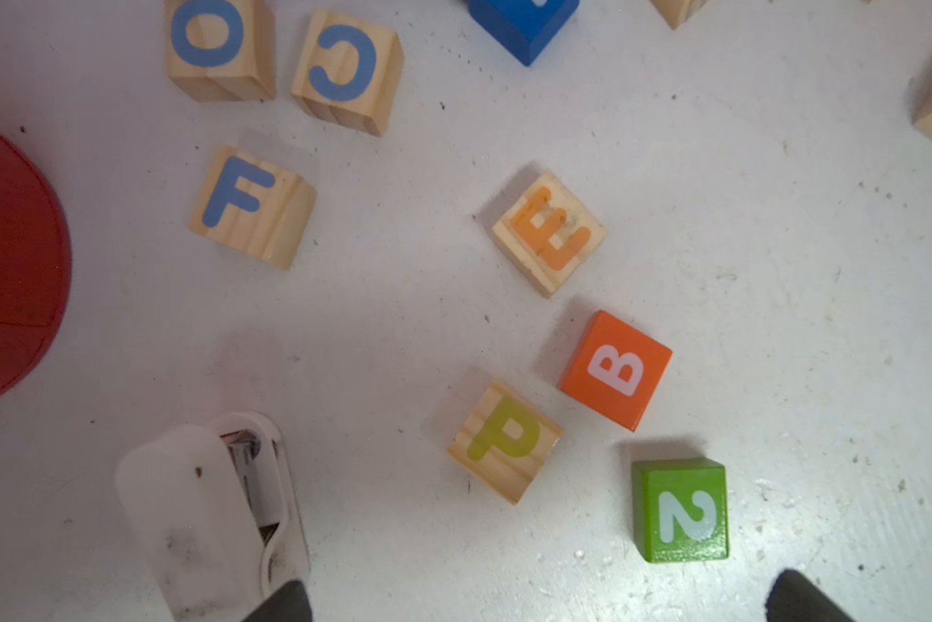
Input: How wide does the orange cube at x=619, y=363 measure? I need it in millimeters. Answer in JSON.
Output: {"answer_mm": 30}
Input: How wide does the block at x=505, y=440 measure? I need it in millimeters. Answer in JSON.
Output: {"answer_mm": 29}
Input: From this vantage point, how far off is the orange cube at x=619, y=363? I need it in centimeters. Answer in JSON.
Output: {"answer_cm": 15.3}
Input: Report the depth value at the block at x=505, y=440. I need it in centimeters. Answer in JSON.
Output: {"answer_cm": 15.0}
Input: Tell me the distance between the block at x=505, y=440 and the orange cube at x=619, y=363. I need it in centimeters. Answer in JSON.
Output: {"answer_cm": 4.7}
